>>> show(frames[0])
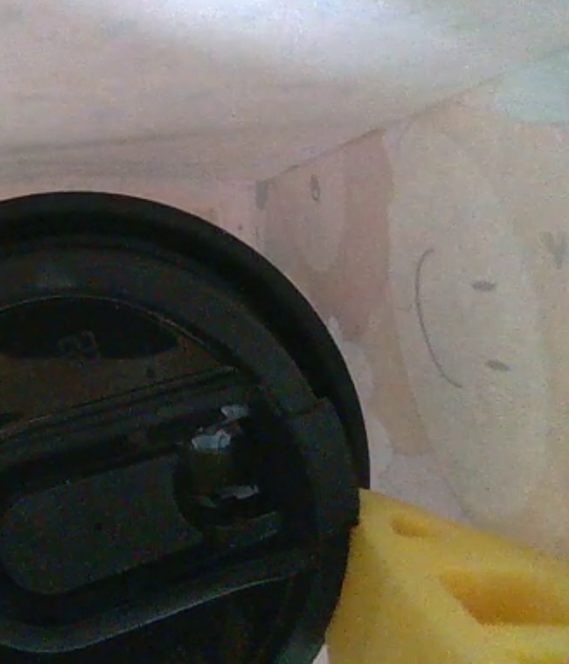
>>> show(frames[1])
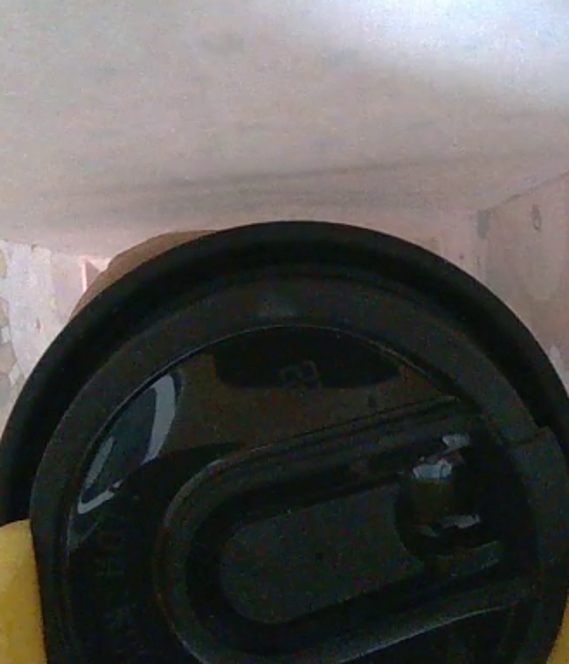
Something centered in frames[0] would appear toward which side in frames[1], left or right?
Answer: right
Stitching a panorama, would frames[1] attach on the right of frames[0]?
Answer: no
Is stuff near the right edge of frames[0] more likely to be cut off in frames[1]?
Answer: yes
